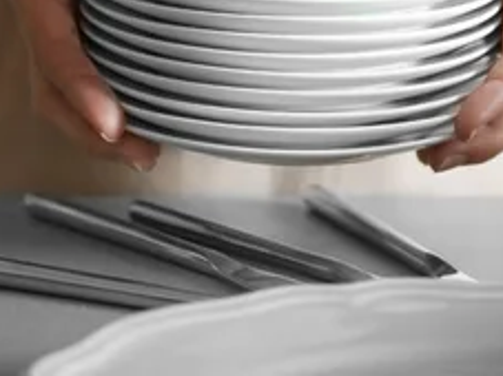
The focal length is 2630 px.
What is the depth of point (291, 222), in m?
1.196
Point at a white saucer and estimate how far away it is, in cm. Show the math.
Pixel: (278, 58)
Edges: (83, 18), (495, 32)
Span in pixels = sqrt((495 - 83)^2 + (32 - 18)^2) = 412 px
True span: about 19.5 cm
Depth = focal length * true span / span in pixels = 2630 * 19.5 / 412 = 124.5 cm
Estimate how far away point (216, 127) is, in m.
1.204
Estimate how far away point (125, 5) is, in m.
1.230
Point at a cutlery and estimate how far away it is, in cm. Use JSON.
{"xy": [60, 282], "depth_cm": 107.4}
